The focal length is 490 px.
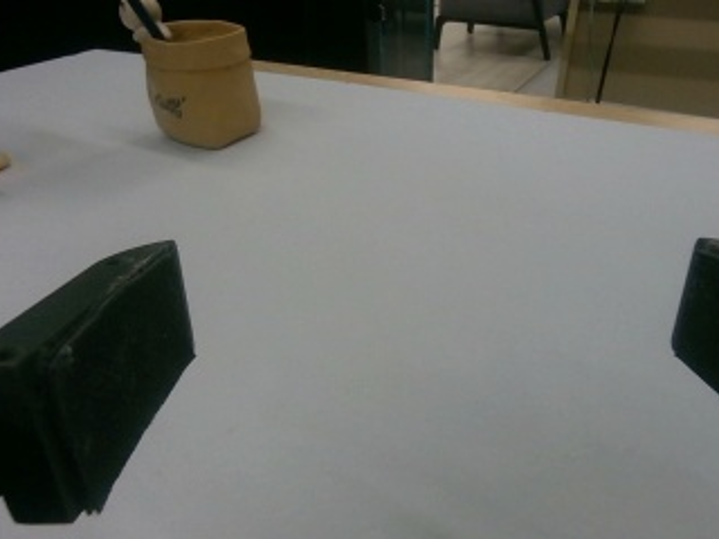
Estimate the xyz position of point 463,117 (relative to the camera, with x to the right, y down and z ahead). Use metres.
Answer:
(0.089, -0.128, 0.405)

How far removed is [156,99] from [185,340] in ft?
1.12

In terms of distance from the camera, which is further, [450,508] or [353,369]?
[353,369]

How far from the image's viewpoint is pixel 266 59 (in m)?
1.50

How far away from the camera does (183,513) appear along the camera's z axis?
15.4cm

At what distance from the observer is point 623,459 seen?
0.15m

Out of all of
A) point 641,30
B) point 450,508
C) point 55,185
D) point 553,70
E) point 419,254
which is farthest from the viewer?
point 553,70

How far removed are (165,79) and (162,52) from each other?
1.9 cm

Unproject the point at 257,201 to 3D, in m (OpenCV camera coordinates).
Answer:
(-0.063, -0.043, 0.311)

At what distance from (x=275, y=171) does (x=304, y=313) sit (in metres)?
0.15

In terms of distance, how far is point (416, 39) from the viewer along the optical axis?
1.98 m

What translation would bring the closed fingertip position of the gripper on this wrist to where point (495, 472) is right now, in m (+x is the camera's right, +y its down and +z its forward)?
(0.026, 0.059, 0.041)

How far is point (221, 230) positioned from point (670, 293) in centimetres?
23.5

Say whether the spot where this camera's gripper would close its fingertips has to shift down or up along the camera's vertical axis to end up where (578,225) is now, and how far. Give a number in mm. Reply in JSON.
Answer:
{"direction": "up", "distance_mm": 31}

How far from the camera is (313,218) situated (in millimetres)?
289

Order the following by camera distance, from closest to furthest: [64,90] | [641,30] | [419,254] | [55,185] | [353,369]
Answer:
[353,369] < [419,254] < [55,185] < [64,90] < [641,30]

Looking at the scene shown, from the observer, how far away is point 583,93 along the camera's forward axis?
1458 mm

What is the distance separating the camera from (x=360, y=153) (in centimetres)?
35.9

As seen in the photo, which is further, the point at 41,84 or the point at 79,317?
the point at 41,84

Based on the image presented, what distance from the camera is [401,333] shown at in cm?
20.8

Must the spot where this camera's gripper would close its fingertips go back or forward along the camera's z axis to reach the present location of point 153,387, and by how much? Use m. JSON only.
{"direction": "back", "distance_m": 0.032}

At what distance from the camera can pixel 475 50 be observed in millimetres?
3397

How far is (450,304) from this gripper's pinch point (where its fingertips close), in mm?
111

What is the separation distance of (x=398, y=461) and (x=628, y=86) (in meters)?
1.57

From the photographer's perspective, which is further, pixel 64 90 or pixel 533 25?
pixel 533 25

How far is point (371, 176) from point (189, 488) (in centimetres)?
22.4

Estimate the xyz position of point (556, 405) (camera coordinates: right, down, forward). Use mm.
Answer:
(71, 49, 171)
